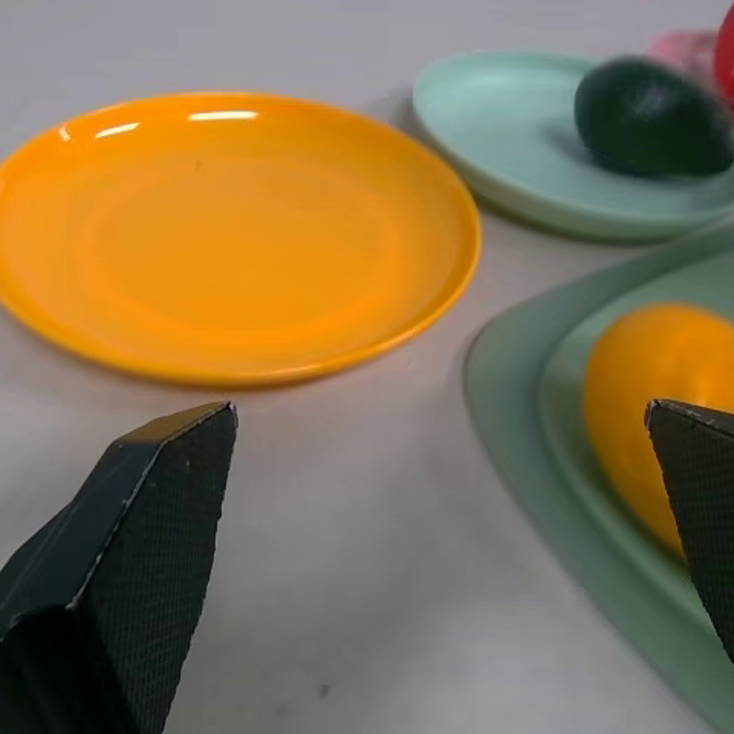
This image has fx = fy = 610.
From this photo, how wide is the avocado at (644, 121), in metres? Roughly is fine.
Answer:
0.08 metres.
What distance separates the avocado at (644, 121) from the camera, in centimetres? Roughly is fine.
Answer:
31 centimetres.
